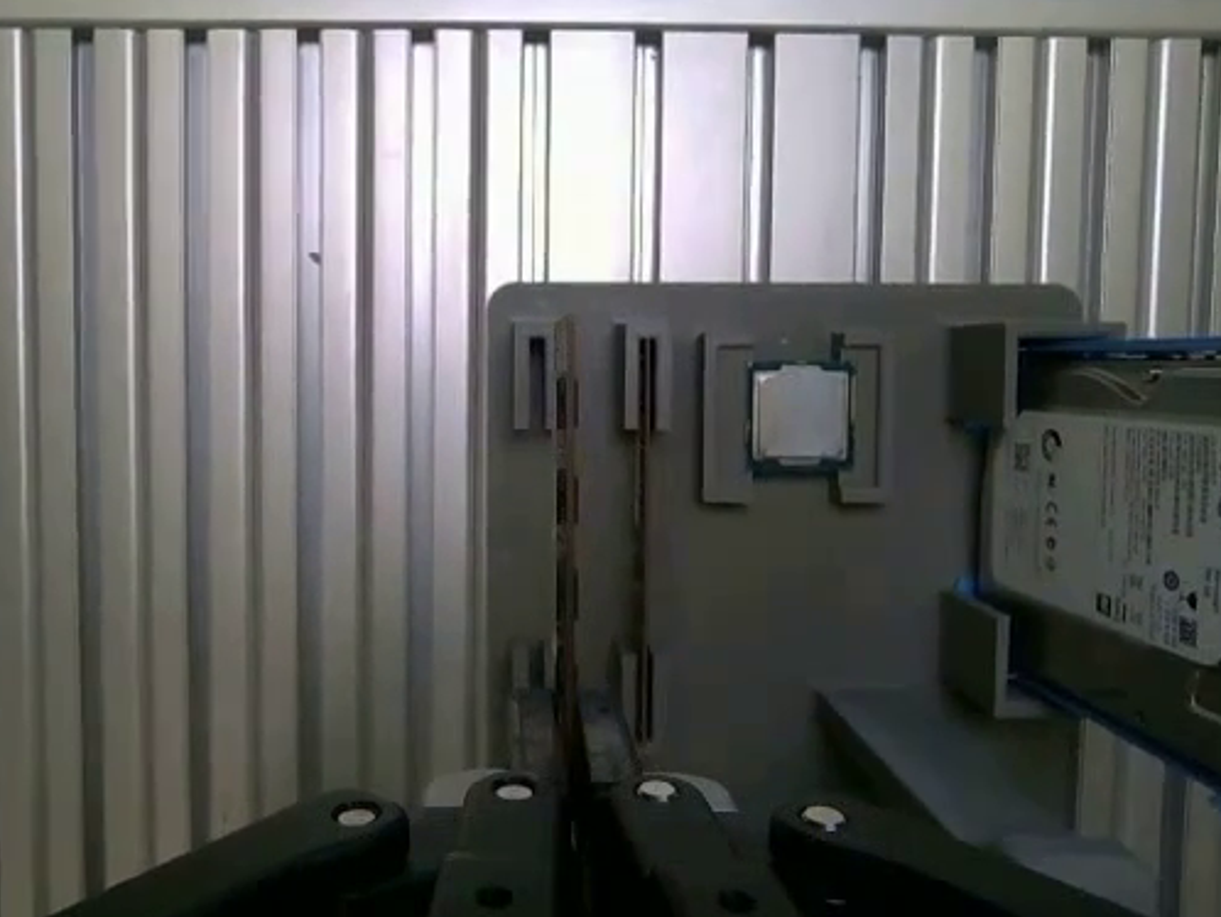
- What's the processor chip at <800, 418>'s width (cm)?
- around 3.3 cm
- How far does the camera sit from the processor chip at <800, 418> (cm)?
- around 32.2 cm
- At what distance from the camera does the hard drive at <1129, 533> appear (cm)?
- around 25.7 cm
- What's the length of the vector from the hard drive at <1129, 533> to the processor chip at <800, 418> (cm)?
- around 9.9 cm
